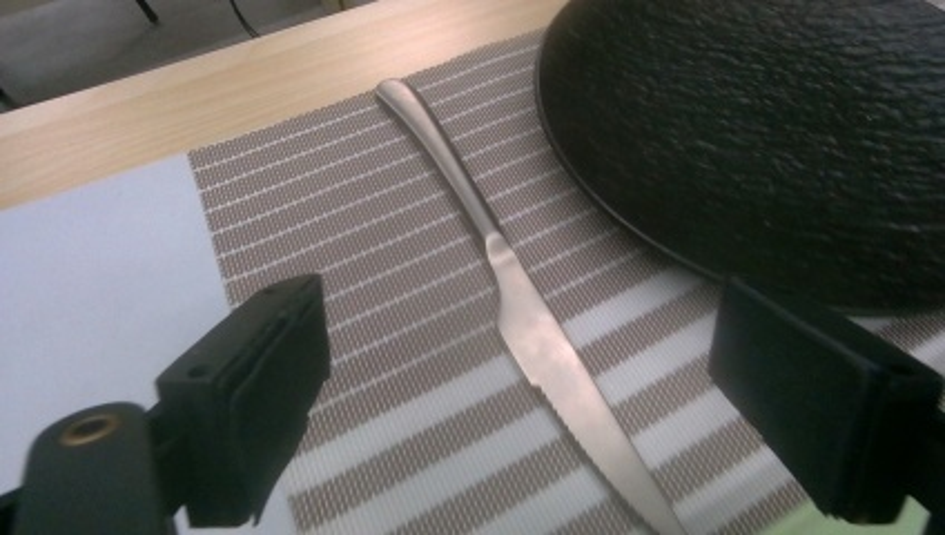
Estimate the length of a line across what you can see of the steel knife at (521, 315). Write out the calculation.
True span ≈ 2.0 cm
Opposite edges: (499, 329), (543, 302)
Span in pixels = √((543 − 499)² + (329 − 302)²) = 52 px
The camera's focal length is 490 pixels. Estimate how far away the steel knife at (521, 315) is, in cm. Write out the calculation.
Distance = focal length × true span ÷ span in pixels = 490 × 2.0 ÷ 52 = 18.8 cm
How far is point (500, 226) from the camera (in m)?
0.200
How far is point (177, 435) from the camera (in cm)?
6.3
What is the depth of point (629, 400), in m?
0.166
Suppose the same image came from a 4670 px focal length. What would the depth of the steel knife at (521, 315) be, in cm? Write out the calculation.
Distance = focal length × true span ÷ span in pixels = 4670 × 2.0 ÷ 52 = 179.6 cm
